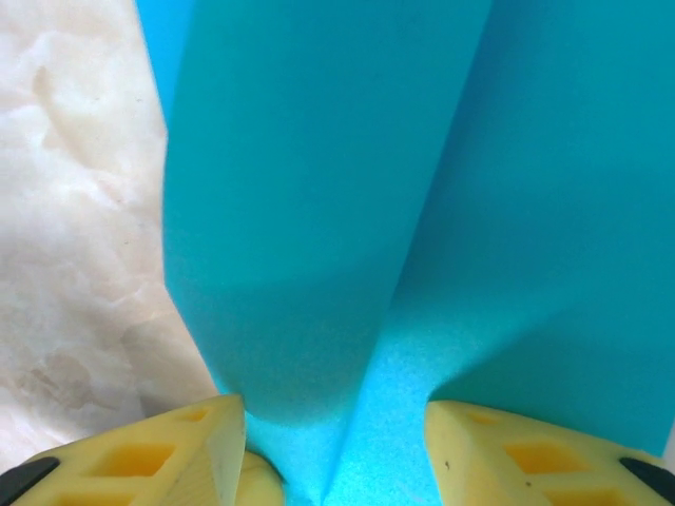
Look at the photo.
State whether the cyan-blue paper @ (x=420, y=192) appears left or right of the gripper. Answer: Right.
